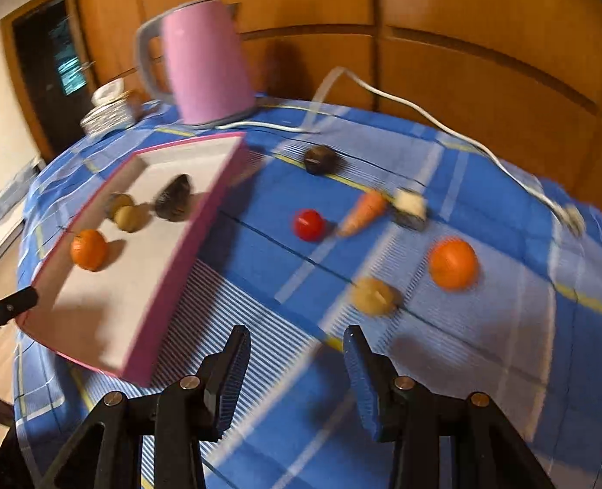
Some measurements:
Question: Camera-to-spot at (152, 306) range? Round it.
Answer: approximately 15 cm

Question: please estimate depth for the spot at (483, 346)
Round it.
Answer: approximately 15 cm

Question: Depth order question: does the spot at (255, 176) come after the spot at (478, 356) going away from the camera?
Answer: yep

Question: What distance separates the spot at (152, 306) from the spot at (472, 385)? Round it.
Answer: approximately 21 cm

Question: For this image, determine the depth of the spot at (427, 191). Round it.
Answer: approximately 26 cm

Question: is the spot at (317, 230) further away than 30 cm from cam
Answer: nope

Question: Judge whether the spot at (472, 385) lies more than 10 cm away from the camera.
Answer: yep

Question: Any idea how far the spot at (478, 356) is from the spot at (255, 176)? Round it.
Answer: approximately 28 cm

